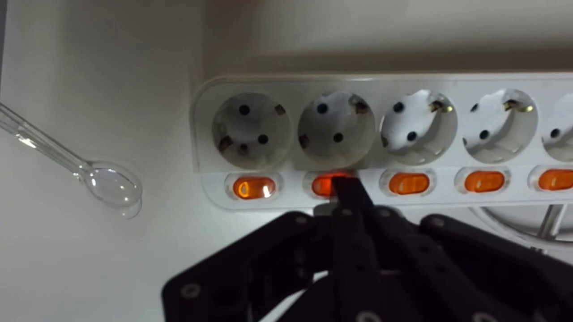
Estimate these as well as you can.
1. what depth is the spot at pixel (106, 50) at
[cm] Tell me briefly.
I'd say 18.1 cm.
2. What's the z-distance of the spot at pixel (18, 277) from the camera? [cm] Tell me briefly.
Maybe 21.7 cm.
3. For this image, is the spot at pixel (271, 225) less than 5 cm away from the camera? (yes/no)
No
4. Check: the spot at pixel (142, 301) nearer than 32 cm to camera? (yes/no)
Yes
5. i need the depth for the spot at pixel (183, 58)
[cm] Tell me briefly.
About 18.6 cm from the camera.
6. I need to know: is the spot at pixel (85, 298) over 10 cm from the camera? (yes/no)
Yes
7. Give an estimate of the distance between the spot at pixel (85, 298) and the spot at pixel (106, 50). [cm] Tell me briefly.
The distance is about 16.7 cm.
